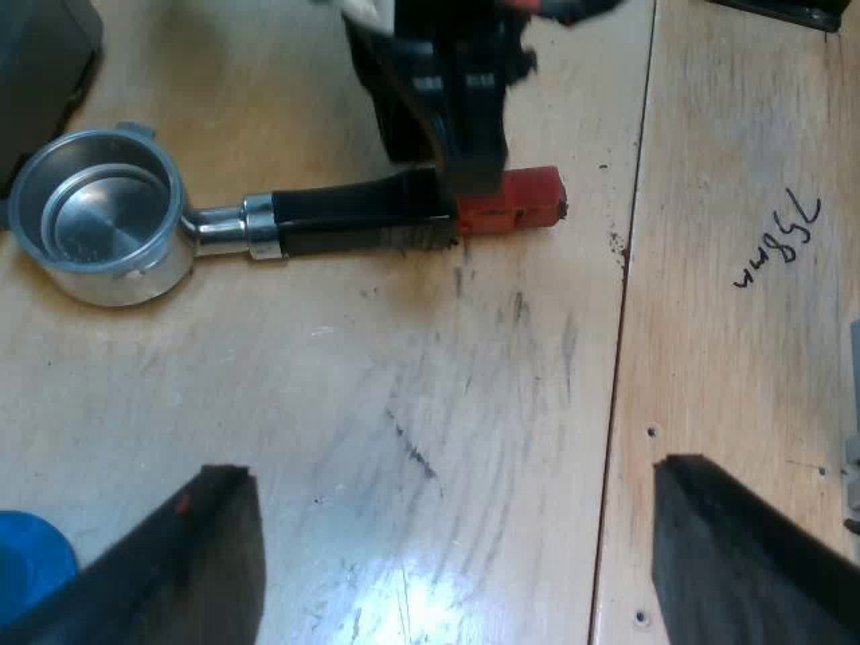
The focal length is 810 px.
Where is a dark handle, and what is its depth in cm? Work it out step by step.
Position in the image: (398, 211)
Opposite edges: (274, 217), (452, 207)
Size in pixels = sqrt((452 - 274)**2 + (217 - 207)**2) = 178 px
Physical size ~ 7.0 cm
Depth = focal length * physical size / size in pixels = 810 * 7.0 / 178 = 31.9 cm
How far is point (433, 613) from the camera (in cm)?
28.0
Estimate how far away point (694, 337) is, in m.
0.340
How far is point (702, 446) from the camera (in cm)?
31.9
